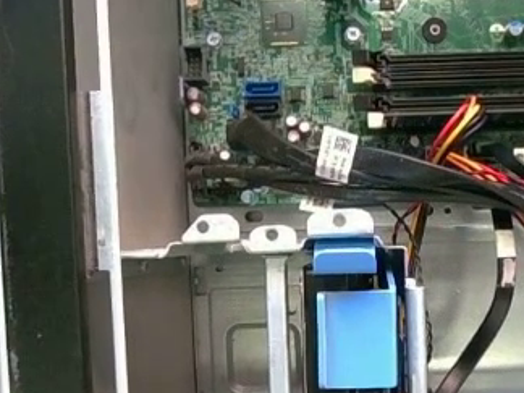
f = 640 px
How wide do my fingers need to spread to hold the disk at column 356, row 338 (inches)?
Approximately 0.8 inches.
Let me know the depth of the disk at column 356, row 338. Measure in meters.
Around 0.172 meters.
